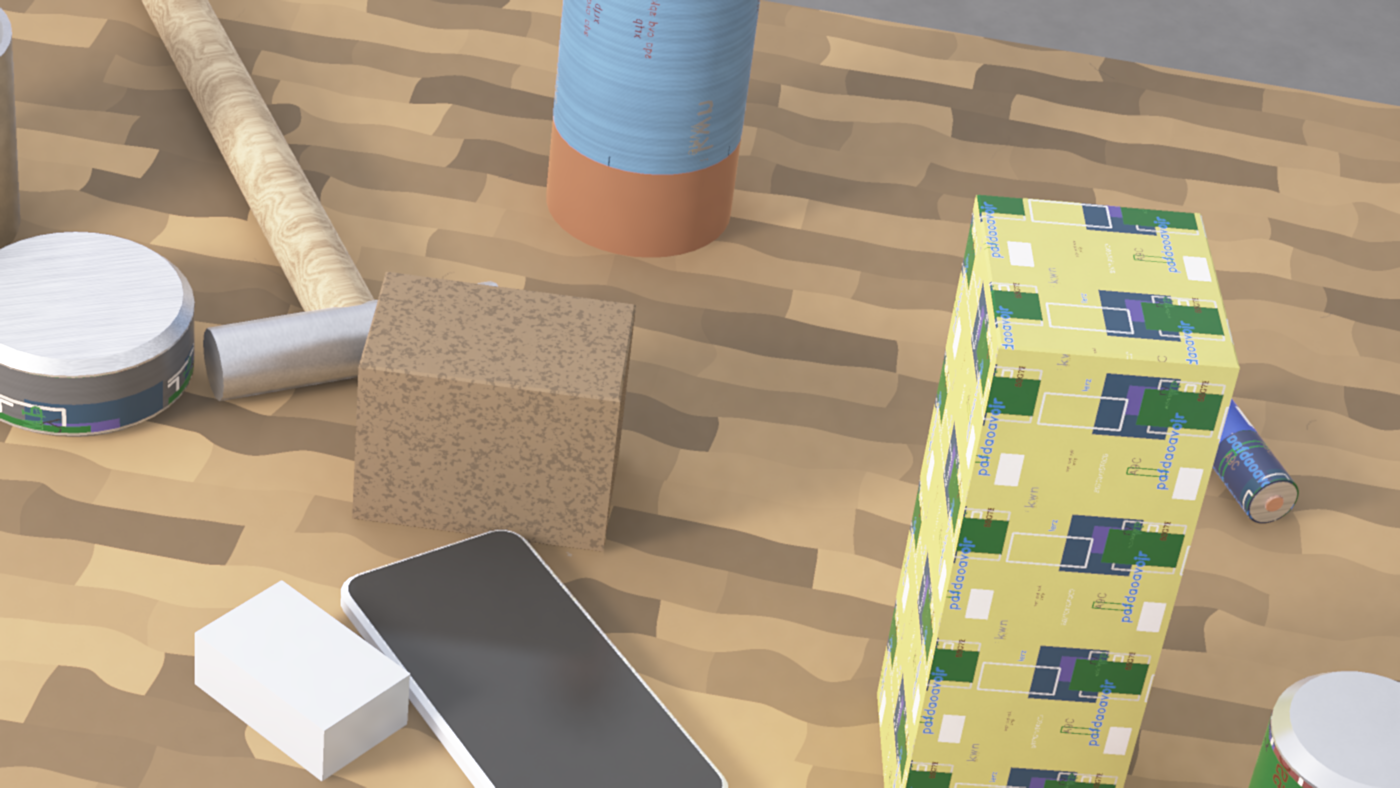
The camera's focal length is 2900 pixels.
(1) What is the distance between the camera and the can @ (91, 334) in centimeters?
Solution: around 102.5 centimeters
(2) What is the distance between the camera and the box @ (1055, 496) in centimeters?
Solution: around 82.3 centimeters
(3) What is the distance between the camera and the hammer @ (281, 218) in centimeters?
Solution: around 111.4 centimeters
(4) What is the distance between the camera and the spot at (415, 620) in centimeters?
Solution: around 96.6 centimeters
